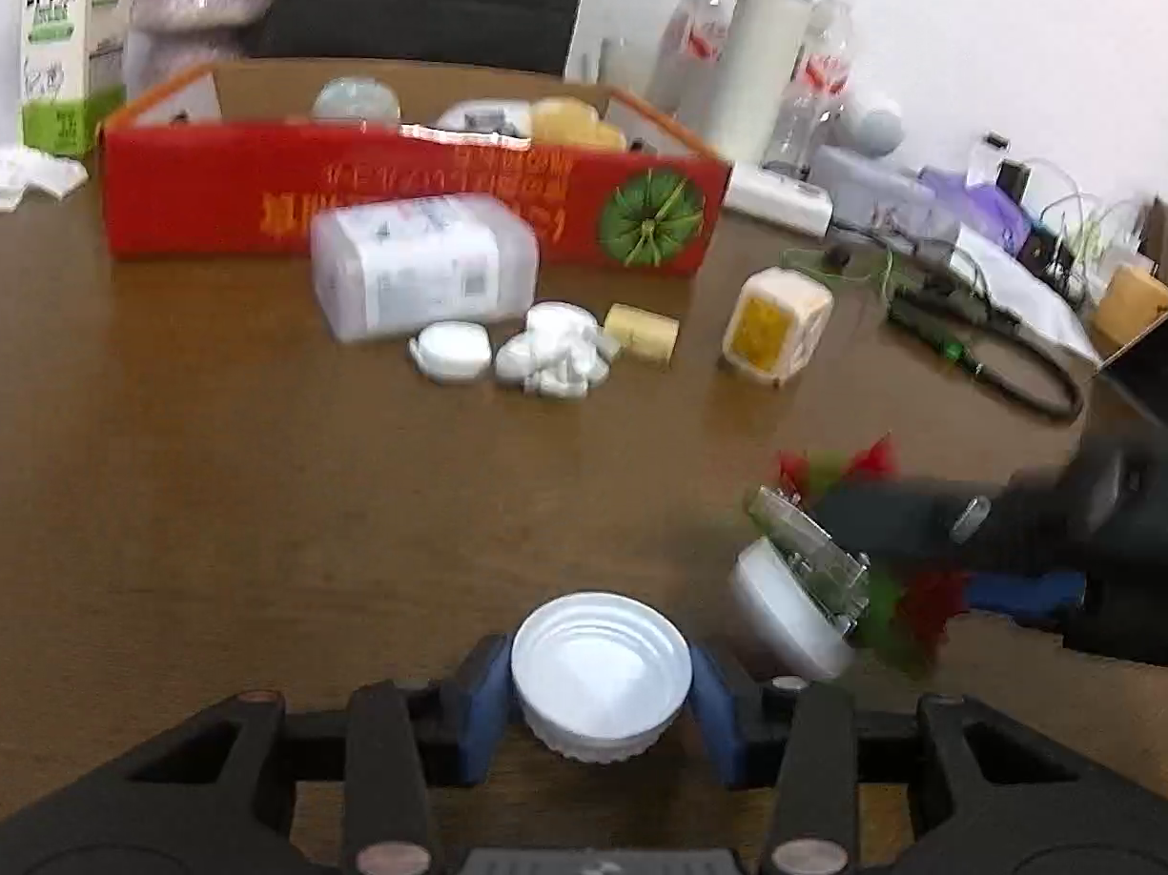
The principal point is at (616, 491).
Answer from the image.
### Estimate the offset from the camera to the white round lid in centimetres, expressed along x right, y down, z forward.
(-5.7, -4.8, 25.6)

### Give three numbers, x, y, z, in centimetres: the position of the white tumbler relative to the camera, with axes x right, y down, z forward.
(12.7, -36.3, 51.5)

